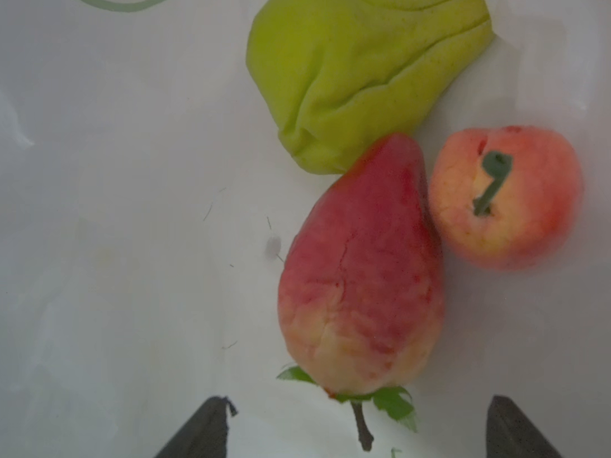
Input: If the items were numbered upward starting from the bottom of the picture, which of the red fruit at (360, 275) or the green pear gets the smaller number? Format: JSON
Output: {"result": "the red fruit"}
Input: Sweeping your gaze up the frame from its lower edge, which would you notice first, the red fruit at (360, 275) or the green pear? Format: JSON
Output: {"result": "the red fruit"}
